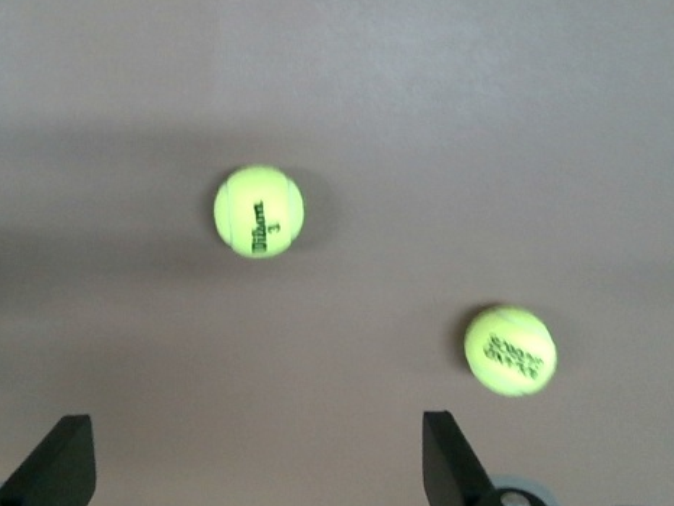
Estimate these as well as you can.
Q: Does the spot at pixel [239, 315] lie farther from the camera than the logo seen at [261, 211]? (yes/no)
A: yes
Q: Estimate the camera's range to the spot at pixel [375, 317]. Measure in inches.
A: 19.3
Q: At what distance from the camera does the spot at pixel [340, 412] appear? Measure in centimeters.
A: 51.3
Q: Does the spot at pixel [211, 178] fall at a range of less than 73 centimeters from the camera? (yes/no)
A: yes
